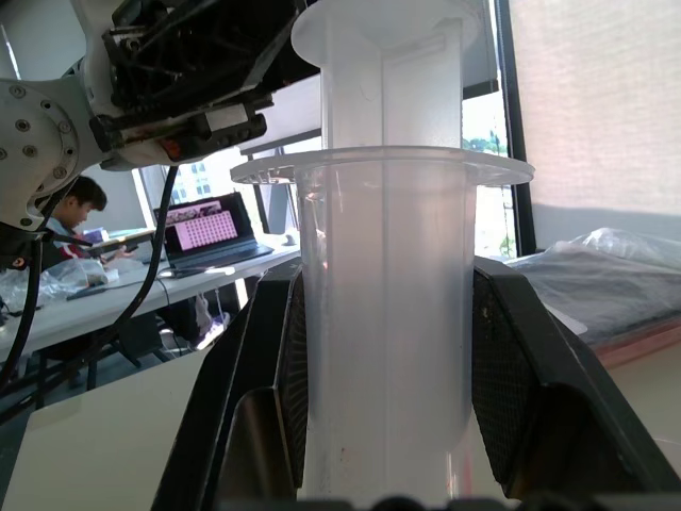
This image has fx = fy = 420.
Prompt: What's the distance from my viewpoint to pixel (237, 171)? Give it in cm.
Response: 8.1 cm.

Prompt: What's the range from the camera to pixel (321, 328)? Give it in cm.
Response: 8.0 cm.

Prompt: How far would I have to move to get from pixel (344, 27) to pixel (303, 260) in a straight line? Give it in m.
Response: 0.046 m.

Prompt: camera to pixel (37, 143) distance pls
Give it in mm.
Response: 202 mm.

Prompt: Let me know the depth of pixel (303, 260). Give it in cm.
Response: 8.4 cm.

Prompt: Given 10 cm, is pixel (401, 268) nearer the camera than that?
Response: Yes.

